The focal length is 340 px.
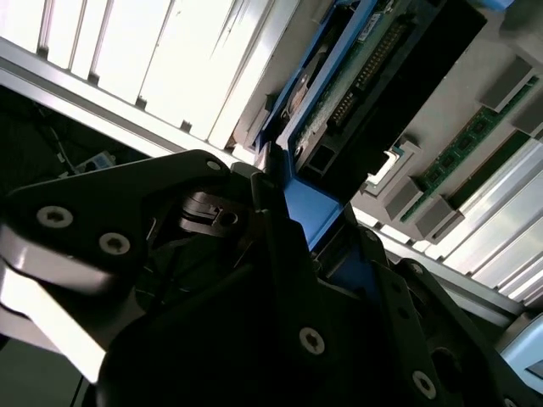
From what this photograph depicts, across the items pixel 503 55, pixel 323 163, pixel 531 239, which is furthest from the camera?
pixel 531 239

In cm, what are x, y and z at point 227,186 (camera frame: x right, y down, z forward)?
(-1.4, -0.5, 11.4)

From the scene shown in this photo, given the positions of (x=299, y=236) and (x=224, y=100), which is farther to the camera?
(x=224, y=100)

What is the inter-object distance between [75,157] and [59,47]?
43.20 inches

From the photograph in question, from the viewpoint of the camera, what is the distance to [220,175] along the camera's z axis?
0.355ft

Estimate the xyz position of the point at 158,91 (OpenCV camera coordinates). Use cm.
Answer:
(-9.0, -8.9, 26.7)

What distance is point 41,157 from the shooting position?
1.208 metres

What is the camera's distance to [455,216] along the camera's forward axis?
0.918 ft

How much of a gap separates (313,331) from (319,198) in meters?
0.062

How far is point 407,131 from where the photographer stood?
10.47 inches

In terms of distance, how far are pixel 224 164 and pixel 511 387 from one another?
0.335 feet

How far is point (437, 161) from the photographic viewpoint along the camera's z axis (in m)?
0.275

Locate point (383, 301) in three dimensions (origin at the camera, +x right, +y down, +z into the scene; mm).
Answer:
(30, 26, 88)

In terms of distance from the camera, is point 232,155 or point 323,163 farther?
point 232,155

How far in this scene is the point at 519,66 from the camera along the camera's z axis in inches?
9.09

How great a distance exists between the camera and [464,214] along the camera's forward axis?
1.028 ft

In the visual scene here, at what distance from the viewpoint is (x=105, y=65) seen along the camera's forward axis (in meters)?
0.259

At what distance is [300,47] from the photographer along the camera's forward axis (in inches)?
9.48

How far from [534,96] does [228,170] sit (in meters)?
0.256

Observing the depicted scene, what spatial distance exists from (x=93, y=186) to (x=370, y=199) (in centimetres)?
24.8

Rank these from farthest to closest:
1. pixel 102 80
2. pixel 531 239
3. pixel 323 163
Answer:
1. pixel 531 239
2. pixel 102 80
3. pixel 323 163

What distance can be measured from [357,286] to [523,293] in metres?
0.361

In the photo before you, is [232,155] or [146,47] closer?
[146,47]
